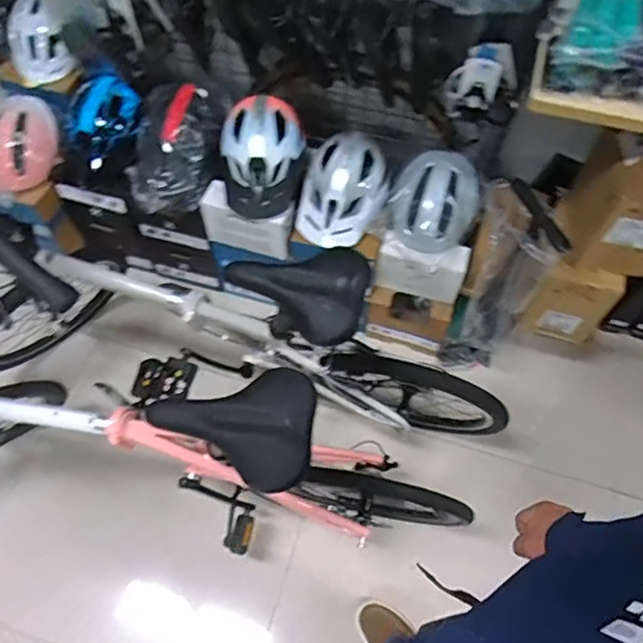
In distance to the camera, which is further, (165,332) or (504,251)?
(165,332)

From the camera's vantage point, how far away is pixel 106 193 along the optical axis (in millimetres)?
1519

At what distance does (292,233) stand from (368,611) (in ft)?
3.08

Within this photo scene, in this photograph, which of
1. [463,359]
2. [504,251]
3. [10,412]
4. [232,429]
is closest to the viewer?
[232,429]

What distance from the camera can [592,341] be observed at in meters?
1.54

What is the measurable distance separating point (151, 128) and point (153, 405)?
3.085ft

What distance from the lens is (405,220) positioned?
142.0cm

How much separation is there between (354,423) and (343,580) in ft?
1.26

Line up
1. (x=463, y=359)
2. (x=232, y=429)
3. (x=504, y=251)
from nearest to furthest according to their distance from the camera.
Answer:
1. (x=232, y=429)
2. (x=504, y=251)
3. (x=463, y=359)

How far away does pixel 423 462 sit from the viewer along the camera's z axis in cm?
142.0

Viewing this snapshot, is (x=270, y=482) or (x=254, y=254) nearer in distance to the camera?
(x=270, y=482)

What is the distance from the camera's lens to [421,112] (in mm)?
1408

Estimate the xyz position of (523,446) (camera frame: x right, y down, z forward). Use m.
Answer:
(0.551, 0.340, 1.514)

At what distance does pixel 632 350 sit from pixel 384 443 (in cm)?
75.2

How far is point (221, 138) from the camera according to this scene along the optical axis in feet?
4.50

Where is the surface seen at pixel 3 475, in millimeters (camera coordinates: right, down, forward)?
(-864, 419, 1508)

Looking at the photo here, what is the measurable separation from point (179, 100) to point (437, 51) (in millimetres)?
639

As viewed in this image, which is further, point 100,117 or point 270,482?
point 100,117

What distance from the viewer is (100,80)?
1.44 m

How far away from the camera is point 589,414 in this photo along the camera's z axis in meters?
1.72

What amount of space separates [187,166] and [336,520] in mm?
933

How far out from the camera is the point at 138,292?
116.1 cm

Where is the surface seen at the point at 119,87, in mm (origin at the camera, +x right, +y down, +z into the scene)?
(-518, -600, 1424)
